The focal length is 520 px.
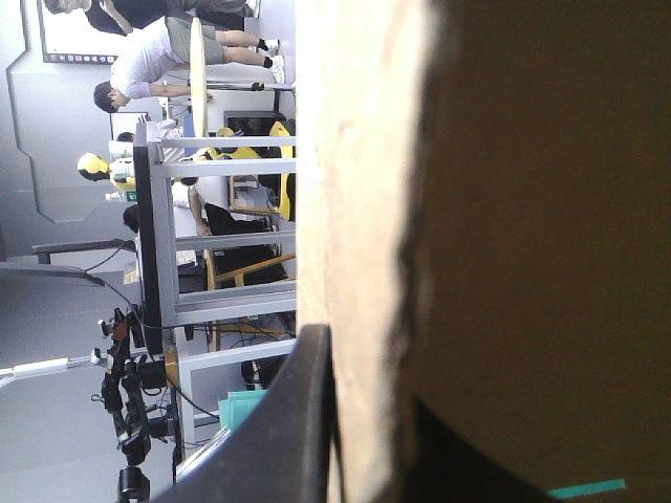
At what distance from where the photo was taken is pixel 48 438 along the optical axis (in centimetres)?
373.0

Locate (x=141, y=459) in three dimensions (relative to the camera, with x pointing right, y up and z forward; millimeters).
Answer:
(-903, -1110, 2484)

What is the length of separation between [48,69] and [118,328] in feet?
13.778

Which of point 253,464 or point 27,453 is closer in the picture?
point 253,464

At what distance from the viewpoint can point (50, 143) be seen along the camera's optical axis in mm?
5560

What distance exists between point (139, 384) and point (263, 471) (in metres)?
2.355

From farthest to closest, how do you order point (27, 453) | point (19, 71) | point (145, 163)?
1. point (19, 71)
2. point (27, 453)
3. point (145, 163)

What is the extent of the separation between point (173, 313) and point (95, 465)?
212.5 cm

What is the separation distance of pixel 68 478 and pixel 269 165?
9.556ft

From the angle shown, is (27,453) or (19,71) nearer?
(27,453)

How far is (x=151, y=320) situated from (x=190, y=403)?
45.8 cm

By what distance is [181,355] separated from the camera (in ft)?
7.375

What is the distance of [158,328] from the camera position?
2.136 m

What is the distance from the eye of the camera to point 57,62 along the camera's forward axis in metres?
5.441

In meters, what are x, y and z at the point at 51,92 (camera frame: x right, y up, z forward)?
(-2.901, 1.385, 5.441)

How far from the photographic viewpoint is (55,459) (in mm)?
3602

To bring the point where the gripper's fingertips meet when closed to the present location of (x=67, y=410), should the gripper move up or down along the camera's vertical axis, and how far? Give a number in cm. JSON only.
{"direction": "down", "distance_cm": 135.6}

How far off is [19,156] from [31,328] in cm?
216.5

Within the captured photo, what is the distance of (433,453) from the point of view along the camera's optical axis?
68 mm

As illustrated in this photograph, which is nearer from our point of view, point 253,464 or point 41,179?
point 253,464

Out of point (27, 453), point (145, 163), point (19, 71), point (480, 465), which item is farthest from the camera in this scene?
point (19, 71)

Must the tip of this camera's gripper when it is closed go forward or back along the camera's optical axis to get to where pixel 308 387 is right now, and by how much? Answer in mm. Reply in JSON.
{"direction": "back", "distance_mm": 32}

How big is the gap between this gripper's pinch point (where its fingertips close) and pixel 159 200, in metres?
1.947

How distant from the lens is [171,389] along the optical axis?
7.527 feet

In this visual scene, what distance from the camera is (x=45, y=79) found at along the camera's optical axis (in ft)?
17.719

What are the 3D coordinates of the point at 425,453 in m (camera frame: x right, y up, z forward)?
(0.012, -0.030, 0.068)

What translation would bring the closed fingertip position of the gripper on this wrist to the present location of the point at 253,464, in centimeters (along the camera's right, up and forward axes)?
(-1.2, 0.1, -5.3)
